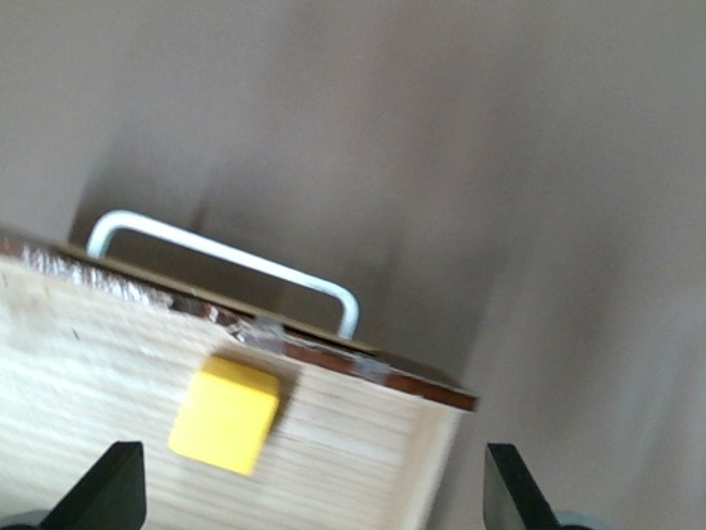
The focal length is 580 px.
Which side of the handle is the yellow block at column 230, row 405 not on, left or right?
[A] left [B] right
B
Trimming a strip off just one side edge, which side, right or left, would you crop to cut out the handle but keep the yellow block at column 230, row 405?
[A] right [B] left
A
